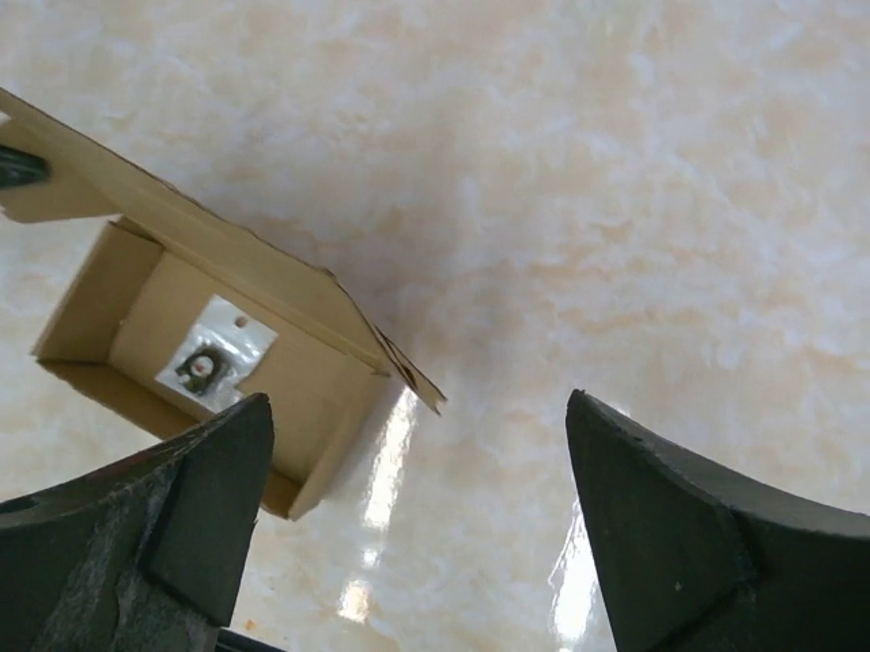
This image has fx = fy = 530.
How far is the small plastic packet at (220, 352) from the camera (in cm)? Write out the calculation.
True size: about 6.7 cm
Opposite edges: (190, 399), (246, 313)
Size in pixels = sqrt((246 - 190)^2 + (399 - 313)^2) = 103 px
Depth = focal length * true size / size in pixels = 530 * 6.7 / 103 = 34.5 cm
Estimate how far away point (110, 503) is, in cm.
7.4
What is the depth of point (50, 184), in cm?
25.9
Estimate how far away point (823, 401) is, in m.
0.304
